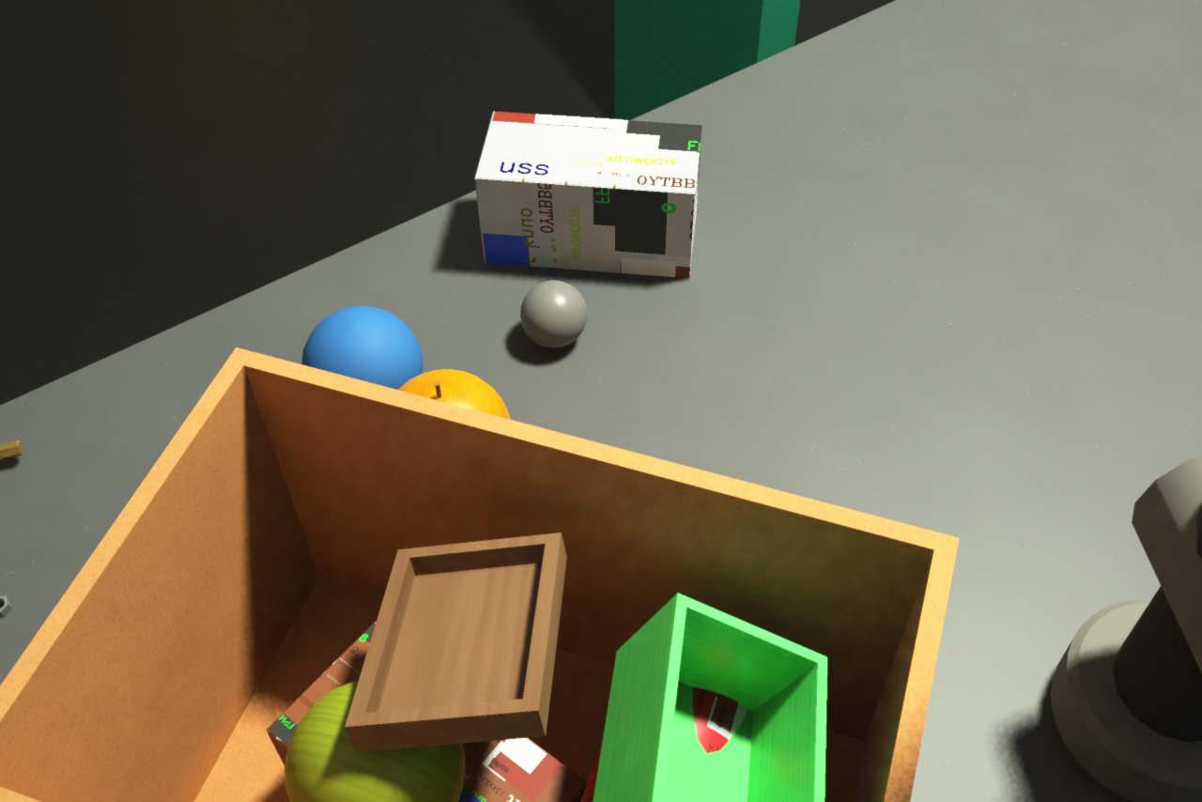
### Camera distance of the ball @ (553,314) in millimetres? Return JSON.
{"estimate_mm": 714}

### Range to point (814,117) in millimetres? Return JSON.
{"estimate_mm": 879}

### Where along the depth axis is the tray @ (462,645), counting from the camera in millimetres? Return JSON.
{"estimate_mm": 465}

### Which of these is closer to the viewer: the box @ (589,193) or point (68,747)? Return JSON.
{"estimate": "point (68,747)"}

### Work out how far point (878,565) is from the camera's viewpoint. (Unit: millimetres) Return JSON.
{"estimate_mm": 472}

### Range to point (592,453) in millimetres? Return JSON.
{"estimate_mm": 482}

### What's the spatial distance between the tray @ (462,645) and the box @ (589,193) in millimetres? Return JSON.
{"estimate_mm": 347}

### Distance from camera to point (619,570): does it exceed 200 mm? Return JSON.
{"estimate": true}

